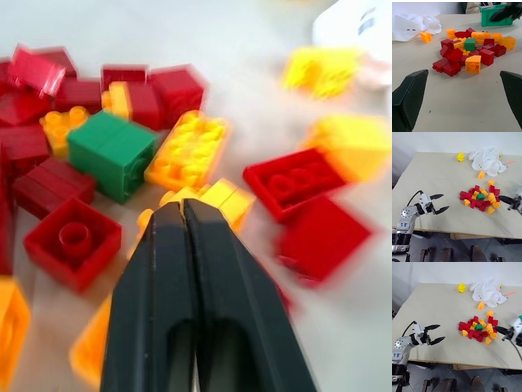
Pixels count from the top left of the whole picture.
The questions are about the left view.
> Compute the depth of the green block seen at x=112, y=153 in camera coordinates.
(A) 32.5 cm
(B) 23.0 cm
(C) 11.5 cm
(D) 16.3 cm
(D) 16.3 cm
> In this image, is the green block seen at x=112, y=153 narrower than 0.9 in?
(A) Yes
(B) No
(B) No
